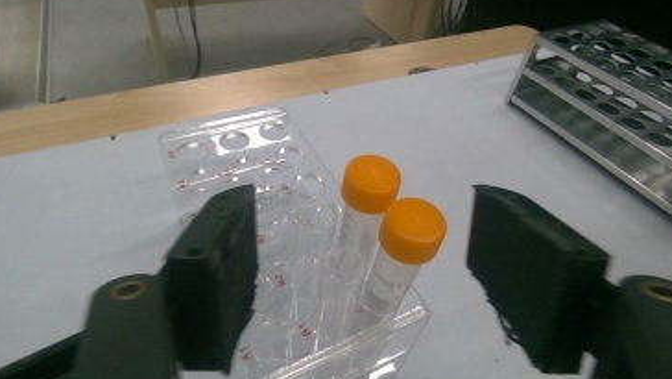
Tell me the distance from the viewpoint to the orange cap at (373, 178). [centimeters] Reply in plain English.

The z-distance from the camera to the orange cap at (373, 178) is 14 cm.

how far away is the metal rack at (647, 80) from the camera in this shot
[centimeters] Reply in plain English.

The distance between the lens and the metal rack at (647, 80) is 31 cm.

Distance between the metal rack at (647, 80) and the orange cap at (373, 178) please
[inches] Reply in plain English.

Measured in 3D, the distance from the metal rack at (647, 80) to the orange cap at (373, 178) is 12 in.

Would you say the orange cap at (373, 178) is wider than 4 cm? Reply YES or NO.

NO

